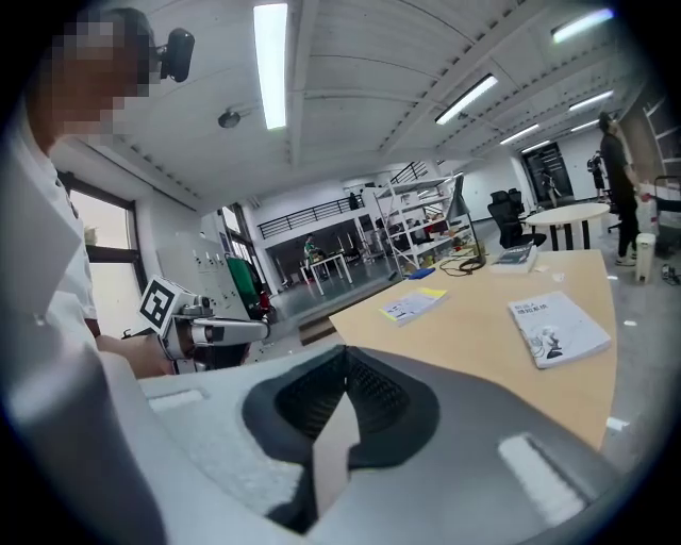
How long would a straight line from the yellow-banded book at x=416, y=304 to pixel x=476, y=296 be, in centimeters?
23.3 cm
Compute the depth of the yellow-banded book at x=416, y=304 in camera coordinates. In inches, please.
24.1 in
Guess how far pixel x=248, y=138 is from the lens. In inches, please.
60.3 in
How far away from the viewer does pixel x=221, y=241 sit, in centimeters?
291.7 cm
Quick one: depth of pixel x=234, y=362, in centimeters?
20.1 cm
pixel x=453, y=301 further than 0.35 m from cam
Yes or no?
yes
